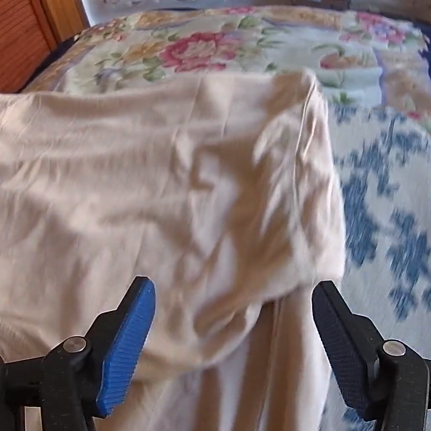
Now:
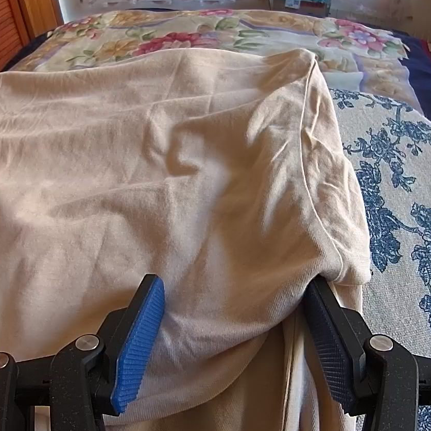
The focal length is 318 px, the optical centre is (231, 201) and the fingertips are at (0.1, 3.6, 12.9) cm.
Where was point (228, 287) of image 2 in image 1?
[232, 279]
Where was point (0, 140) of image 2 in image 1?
[48, 159]
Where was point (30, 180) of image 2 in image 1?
[79, 194]
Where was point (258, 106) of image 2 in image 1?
[262, 132]
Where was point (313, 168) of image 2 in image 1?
[303, 183]
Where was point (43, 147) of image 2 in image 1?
[87, 165]
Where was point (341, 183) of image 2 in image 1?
[325, 196]
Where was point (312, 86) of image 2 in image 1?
[309, 109]
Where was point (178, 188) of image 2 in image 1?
[199, 201]
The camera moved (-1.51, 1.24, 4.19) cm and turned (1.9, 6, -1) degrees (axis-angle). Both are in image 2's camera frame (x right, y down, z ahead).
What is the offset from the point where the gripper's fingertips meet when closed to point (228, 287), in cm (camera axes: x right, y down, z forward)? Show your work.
Same point in image 1: (232, 279)
Lens distortion: small
With the camera's turn undone = (232, 279) rotated by (-1.9, -6, 1) degrees = (197, 290)
Shift in x = 197 - 228 = -31 px
Pixels from centre = 197 - 231 = -34 px
Depth = (focal length · move right - pixels from centre · move ahead) / shift = (318 · (-1.51) - (-34) · 4.19) / (-31) = (-480.18 - (-142.46)) / (-31) = -337.72 / (-31) = 10.9 cm
Right of the camera = (x - centre x) · depth / focal length = (228 - 231) · 10.9 / 318 = -0.1 cm
Down from the camera = (y - centre y) · depth / focal length = (287 - 201) · 10.9 / 318 = 2.9 cm
From the fingertips = (right, down, depth) - fingertips = (-0.1, 2.9, 10.9) - (0.1, 3.6, 12.9) = (-0.2, -0.7, -2.0) cm
Between the fingers? maybe
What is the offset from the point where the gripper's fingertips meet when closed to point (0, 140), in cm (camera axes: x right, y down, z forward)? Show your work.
Same point in image 1: (48, 159)
Lens distortion: too large to triangulate
Depth by eye ≈ 18.7 cm
Right of the camera ≈ -17.1 cm
Down from the camera ≈ -4.6 cm
From the fingertips = (right, down, depth) - fingertips = (-17.1, -4.6, 18.7) - (0.1, 3.6, 12.9) = (-17.2, -8.2, 5.8) cm
Between the fingers? no
